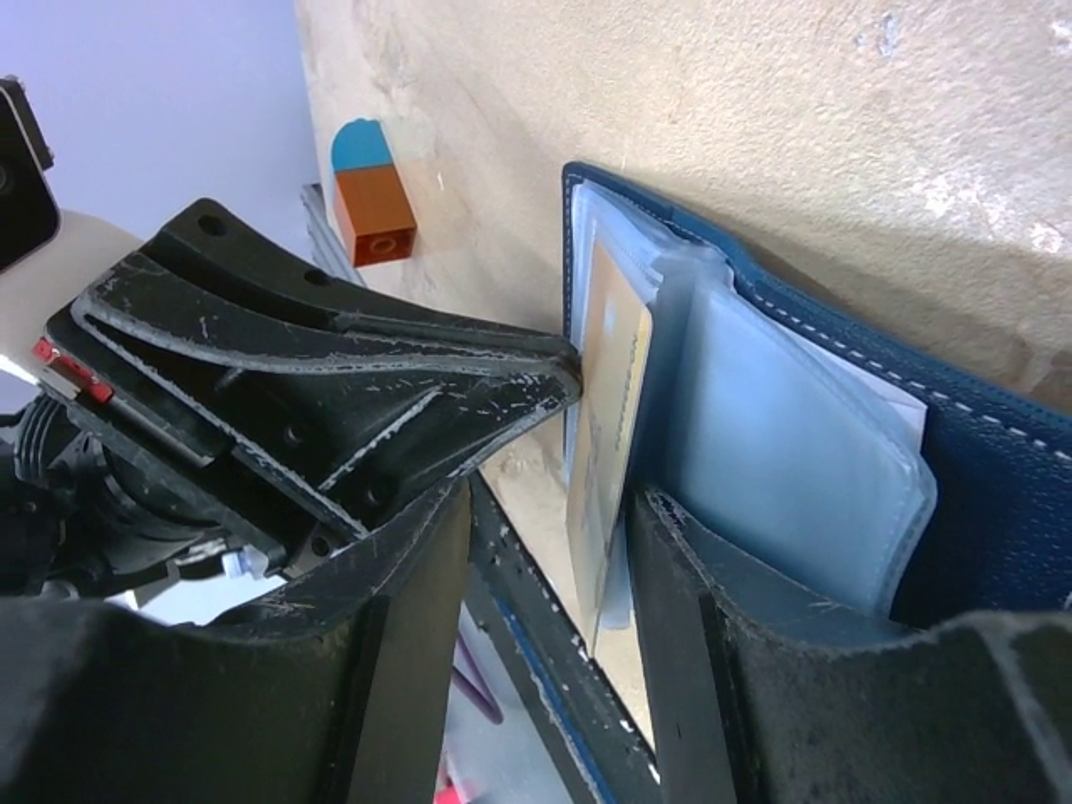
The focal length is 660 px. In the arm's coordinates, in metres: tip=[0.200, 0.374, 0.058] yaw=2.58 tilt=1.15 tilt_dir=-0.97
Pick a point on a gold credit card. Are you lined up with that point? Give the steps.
Gold credit card: at (615, 342)
Going straight down, the gripper lands at: (595, 476)
Error right in the image ~ -0.001 m
Error up in the image ~ 0.033 m
Image right, in the arm's axes = (cos(yaw), sin(yaw)) = (cos(2.58), sin(2.58)) = (-0.846, 0.533)
Image up, in the arm's axes = (-sin(yaw), cos(yaw)) = (-0.533, -0.846)
Move = error right * image right + error up * image up = -0.001 * (-0.846, 0.533) + 0.033 * (-0.533, -0.846) = (-0.017, -0.028) m
Goal = tip + move = (0.200, 0.374) + (-0.017, -0.028) = (0.183, 0.346) m
Distance to move = sqrt((-0.017)**2 + (-0.028)**2) = 0.033 m
Lined up (within 0.02 m)? 0.033 >= 0.02, so no
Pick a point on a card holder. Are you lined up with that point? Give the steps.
Card holder: at (995, 543)
Going straight down, the gripper lands at: (595, 476)
Error right in the image ~ 0.073 m
Error up in the image ~ 0.026 m (measured parallel to the ground, though from here the point appears below the landing spot)
Image right, in the arm's axes = (cos(yaw), sin(yaw)) = (cos(2.58), sin(2.58)) = (-0.846, 0.533)
Image up, in the arm's axes = (-sin(yaw), cos(yaw)) = (-0.533, -0.846)
Move = error right * image right + error up * image up = 0.073 * (-0.846, 0.533) + 0.026 * (-0.533, -0.846) = (-0.076, 0.017) m
Goal = tip + move = (0.200, 0.374) + (-0.076, 0.017) = (0.124, 0.391) m
Distance to move = sqrt((-0.076)**2 + 0.017**2) = 0.078 m
Lined up (within 0.02 m)? 0.078 >= 0.02, so no
